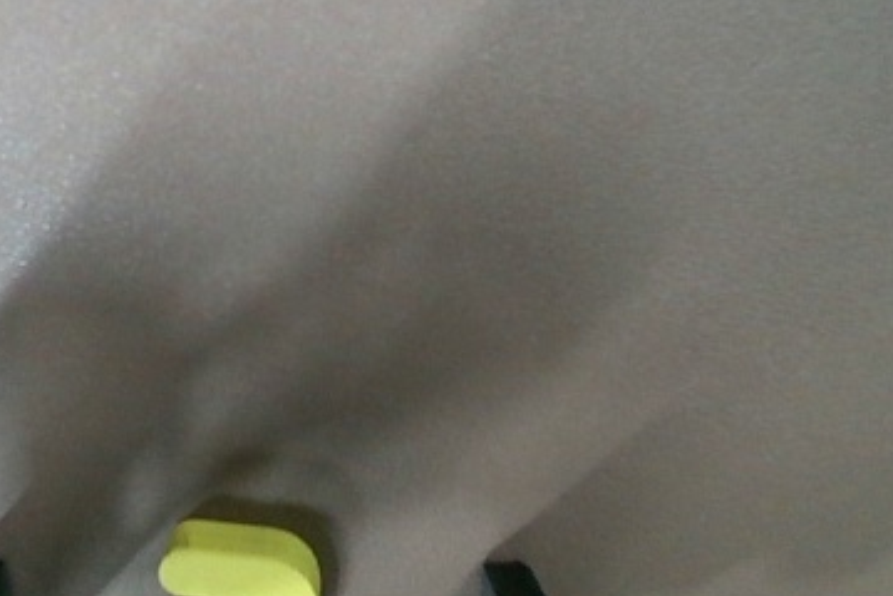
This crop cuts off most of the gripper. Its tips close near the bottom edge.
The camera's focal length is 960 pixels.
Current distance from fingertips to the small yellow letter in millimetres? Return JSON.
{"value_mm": 26}
